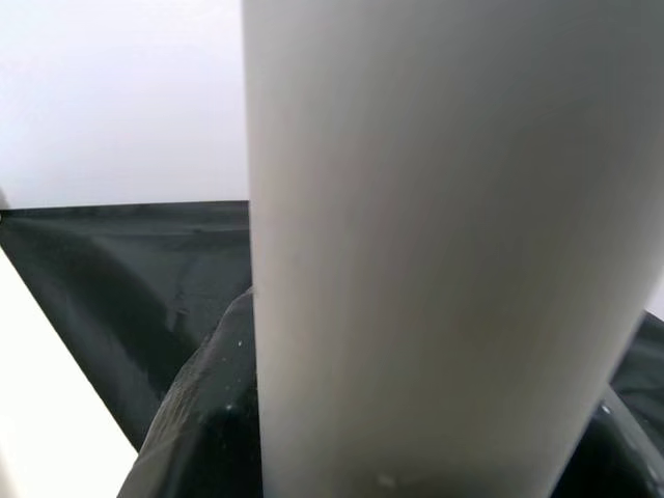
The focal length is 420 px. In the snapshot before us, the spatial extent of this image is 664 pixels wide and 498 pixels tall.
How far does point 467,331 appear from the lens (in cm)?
5.1

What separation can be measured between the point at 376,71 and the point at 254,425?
0.05 meters

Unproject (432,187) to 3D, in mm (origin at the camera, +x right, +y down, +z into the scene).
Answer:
(11, -6, 45)

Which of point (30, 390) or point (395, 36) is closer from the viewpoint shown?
point (395, 36)

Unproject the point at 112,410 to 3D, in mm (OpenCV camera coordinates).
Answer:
(-154, 116, 291)

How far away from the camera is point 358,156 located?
0.05 metres

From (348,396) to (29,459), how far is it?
26.7 cm

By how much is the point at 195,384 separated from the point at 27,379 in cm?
30.8

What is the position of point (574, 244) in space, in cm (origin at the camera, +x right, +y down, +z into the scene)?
(2.8, 0.0, 4.8)

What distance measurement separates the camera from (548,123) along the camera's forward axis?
0.138ft

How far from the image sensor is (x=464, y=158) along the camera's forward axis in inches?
1.71

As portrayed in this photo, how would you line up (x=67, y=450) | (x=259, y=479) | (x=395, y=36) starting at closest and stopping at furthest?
(x=395, y=36), (x=259, y=479), (x=67, y=450)

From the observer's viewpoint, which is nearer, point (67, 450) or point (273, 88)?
point (273, 88)

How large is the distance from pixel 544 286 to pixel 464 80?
26mm

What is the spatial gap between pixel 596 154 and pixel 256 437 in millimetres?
57

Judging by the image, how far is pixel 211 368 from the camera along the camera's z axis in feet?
0.20

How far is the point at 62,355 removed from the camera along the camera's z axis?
12.83 inches

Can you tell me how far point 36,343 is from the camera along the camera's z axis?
329mm

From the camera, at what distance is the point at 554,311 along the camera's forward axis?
0.05 metres

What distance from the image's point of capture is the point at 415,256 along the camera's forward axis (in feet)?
0.16

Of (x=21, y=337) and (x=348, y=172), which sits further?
(x=21, y=337)

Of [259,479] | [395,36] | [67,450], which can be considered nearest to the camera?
[395,36]
